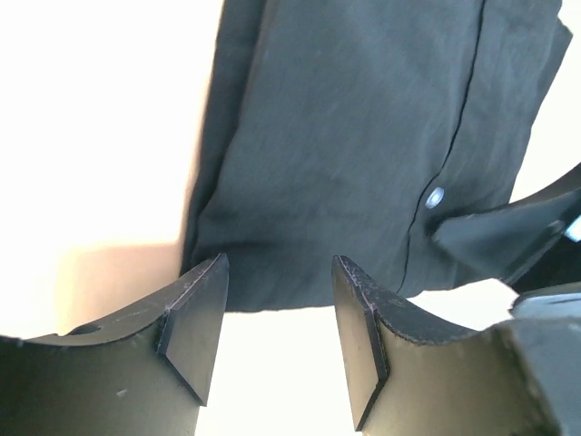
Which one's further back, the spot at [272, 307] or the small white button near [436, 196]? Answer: the small white button near [436, 196]
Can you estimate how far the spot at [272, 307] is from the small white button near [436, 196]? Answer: 13.6 centimetres
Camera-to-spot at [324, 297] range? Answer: 20.0 centimetres
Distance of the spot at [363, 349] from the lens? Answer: 8.8 centimetres
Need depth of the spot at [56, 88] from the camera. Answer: 10.5 centimetres
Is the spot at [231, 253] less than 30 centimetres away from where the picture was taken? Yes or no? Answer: yes
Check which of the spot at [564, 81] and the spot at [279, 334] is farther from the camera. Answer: the spot at [564, 81]
